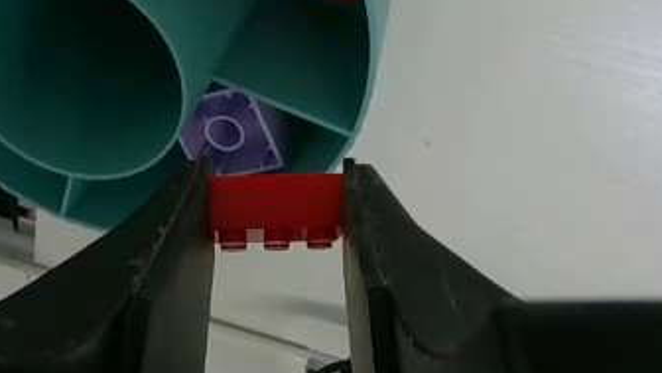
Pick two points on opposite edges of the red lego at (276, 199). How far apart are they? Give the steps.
Physical size ≈ 1.3 cm
Edge pixels: (276, 173), (278, 248)
Apparent size = sqrt((278 - 276)^2 + (248 - 173)^2) = 75 px
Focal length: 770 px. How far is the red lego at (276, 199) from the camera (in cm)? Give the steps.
Distance from the camera = focal length * physical size / apparent size = 770 * 1.3 / 75 = 13.3 cm
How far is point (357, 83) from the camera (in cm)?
22.0
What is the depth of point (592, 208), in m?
0.32
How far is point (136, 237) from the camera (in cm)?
10.2
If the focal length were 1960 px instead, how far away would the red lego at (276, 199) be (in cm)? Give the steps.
Distance from the camera = focal length * physical size / apparent size = 1960 * 1.3 / 75 = 34.0 cm
